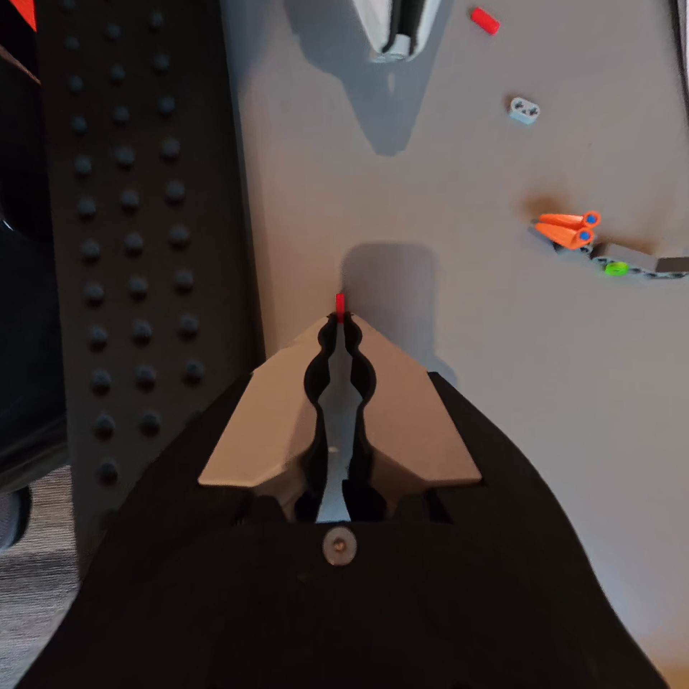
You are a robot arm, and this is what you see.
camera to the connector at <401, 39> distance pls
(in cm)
It's about 8 cm away.
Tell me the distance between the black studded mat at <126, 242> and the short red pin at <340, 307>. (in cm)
They're about 11 cm apart.
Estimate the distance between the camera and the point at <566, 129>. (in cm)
About 15 cm from the camera.
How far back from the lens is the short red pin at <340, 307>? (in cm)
I'd estimate 15 cm.
